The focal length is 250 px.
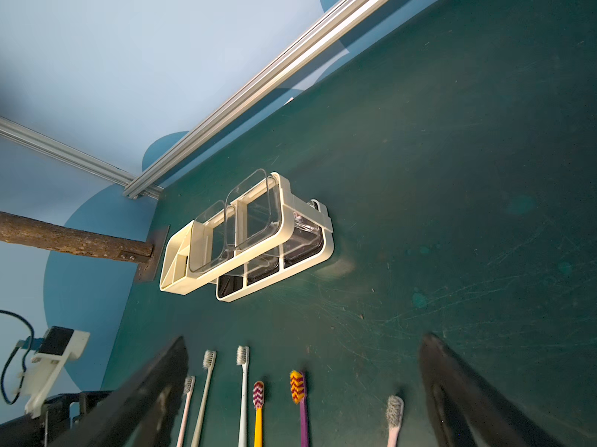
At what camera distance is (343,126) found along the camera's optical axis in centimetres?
39.1

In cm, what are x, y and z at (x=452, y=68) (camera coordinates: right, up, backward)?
(19.1, 17.9, -30.2)

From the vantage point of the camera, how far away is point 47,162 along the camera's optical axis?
68.6cm

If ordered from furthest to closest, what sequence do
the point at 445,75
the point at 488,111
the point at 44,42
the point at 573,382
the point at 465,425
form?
the point at 44,42 → the point at 445,75 → the point at 488,111 → the point at 573,382 → the point at 465,425

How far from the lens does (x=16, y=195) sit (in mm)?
630

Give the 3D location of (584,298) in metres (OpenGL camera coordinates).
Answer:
(0.203, -0.050, -0.181)

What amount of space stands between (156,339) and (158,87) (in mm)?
508

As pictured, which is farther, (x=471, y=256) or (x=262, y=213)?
(x=262, y=213)

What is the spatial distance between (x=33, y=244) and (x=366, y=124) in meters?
0.720

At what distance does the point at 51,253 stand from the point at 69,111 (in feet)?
1.129

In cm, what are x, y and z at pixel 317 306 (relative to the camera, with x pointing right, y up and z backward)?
(2.4, -9.6, -32.0)

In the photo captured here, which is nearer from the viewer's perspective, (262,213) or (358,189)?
(262,213)

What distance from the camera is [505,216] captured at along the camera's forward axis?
224mm

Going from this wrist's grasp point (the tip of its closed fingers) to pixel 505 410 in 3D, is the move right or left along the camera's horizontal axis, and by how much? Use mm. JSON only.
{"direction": "right", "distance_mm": 51}

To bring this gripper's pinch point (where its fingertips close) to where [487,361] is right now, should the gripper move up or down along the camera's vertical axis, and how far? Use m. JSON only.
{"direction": "down", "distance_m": 0.057}

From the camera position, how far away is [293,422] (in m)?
0.292

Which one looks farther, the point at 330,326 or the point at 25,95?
the point at 25,95

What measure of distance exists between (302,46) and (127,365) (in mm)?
727

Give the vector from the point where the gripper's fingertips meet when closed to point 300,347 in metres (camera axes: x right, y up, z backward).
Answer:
(0.003, -0.096, -0.218)

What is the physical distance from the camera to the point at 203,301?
1.587ft

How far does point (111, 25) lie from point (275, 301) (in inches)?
20.91

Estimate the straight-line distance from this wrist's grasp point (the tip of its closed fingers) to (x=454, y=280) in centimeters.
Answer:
19.9

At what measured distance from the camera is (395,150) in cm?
31.8

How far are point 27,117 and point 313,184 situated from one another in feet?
2.574

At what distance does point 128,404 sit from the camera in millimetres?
66

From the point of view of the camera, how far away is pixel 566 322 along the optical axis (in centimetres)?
18.4

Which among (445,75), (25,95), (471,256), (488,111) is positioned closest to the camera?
(471,256)
